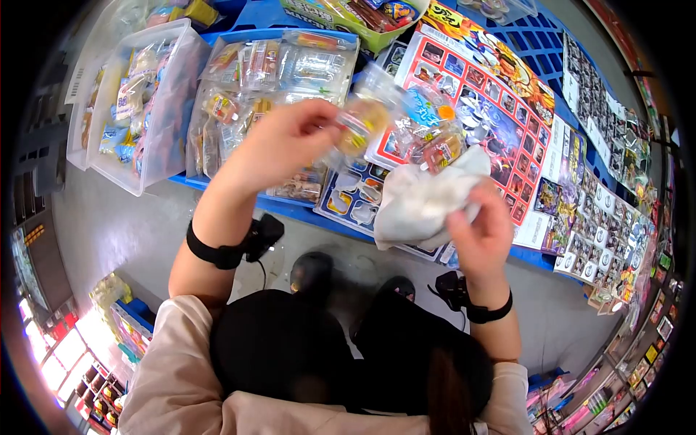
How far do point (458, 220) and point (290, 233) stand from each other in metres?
0.452

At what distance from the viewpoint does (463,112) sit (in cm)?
28.5

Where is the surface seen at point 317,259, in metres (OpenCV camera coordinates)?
(-0.073, 0.080, 0.507)

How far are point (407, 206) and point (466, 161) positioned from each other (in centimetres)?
16.4

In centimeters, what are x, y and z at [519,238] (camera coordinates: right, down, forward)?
(39.1, 3.1, 40.3)

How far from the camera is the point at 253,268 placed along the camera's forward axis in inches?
24.16

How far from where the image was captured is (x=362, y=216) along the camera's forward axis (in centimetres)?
37.8

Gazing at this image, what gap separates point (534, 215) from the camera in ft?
1.257

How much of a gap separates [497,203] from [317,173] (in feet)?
0.839

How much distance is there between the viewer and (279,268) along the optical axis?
585mm

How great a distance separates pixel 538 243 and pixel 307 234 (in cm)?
59.1

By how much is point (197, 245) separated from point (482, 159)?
403 millimetres

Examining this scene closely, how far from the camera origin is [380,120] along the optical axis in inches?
7.44

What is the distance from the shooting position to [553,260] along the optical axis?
0.425 metres

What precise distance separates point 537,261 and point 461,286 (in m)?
0.379

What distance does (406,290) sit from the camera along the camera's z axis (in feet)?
1.732

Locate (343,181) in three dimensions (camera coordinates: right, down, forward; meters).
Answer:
(-0.010, -0.071, 0.361)

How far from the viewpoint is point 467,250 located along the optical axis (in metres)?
0.179
